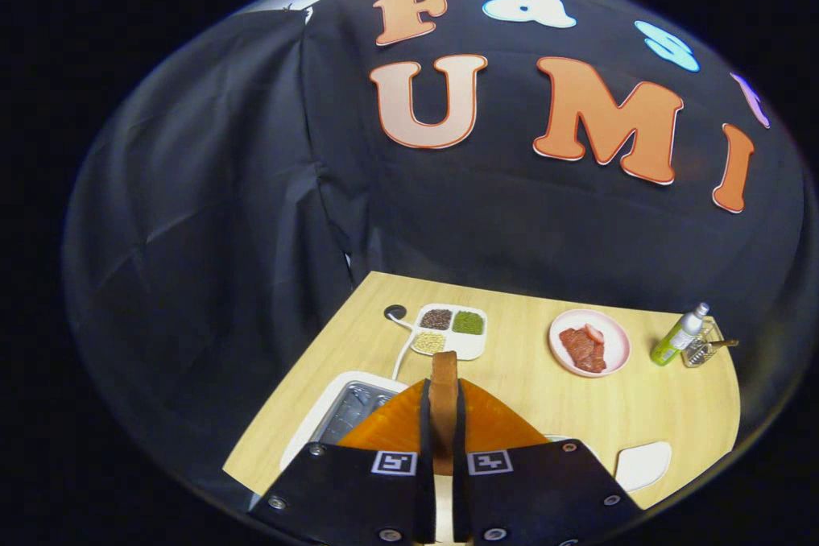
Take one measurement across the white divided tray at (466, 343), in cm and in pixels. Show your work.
Real size ≈ 15.2 cm
Opposite edges: (415, 325), (486, 337)
Size in the image = √((486 − 415)² + (337 − 325)²) = 72 px
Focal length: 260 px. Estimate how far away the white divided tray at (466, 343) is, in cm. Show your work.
Distance from the camera = focal length × real size ÷ size in the image = 260 × 15.2 ÷ 72 = 54.9 cm
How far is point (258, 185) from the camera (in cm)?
58.9
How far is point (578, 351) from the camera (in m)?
0.48
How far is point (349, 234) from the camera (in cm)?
88.2
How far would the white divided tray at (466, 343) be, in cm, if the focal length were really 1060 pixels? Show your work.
Distance from the camera = focal length × real size ÷ size in the image = 1060 × 15.2 ÷ 72 = 223.8 cm
